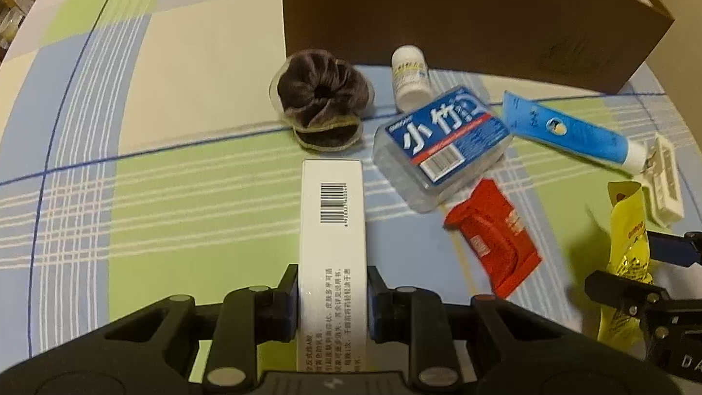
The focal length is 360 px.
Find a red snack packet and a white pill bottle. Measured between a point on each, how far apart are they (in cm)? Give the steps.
Red snack packet: pixel (487, 221), depth ≈ 20.5 cm
White pill bottle: pixel (411, 87), depth ≈ 24.7 cm
Offset across the image ≈ 9.8 cm
Depth offset = 24.7 - 20.5 = 4.2 cm
Straight-line distance = √(offset across the image² + depth offset²) = √(9.8² + 4.2²) = 10.7 cm
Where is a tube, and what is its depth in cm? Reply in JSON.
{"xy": [530, 120], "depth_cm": 27.4}
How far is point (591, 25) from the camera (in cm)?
22.9
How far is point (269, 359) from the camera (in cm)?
17.9
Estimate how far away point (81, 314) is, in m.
0.184
